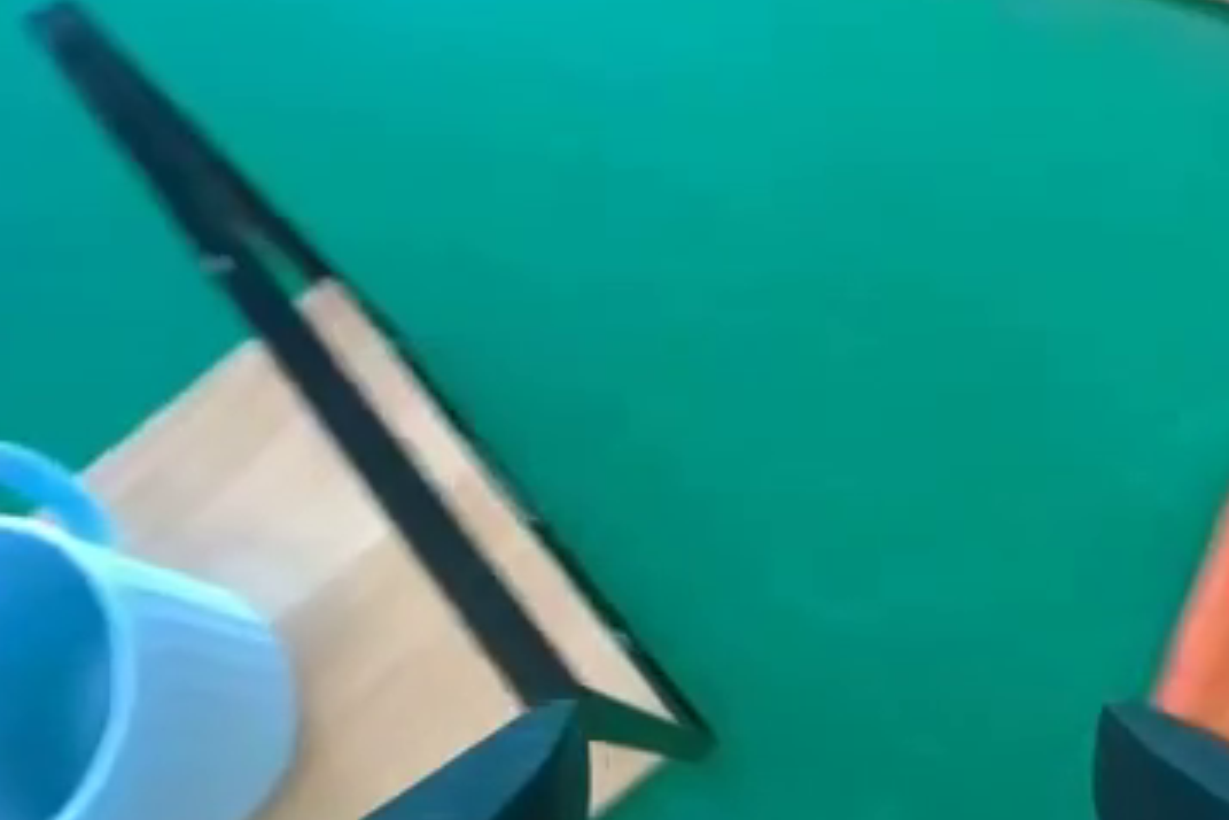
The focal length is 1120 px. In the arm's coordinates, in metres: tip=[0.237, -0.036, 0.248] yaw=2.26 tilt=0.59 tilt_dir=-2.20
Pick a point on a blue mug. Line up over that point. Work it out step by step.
Blue mug: pixel (15, 708)
Where the gripper would land: (932, 790)
Gap right in the image ≈ -0.256 m
Gap up in the image ≈ 0.019 m
Image right, in the arm's axes = (cos(yaw), sin(yaw)) = (cos(2.26), sin(2.26)) = (-0.636, 0.772)
Image up, in the arm's axes = (-sin(yaw), cos(yaw)) = (-0.772, -0.636)
Move = gap right · image right + gap up · image up = -0.256 · (-0.636, 0.772) + 0.019 · (-0.772, -0.636) = (0.148, -0.210) m
Target = tip + move = (0.237, -0.036) + (0.148, -0.210) = (0.385, -0.246) m
Length of the move = √(0.148² + (-0.210)²) = 0.257 m
Lined up before the move (within 0.02 m)? 0.257 ≥ 0.02, so no
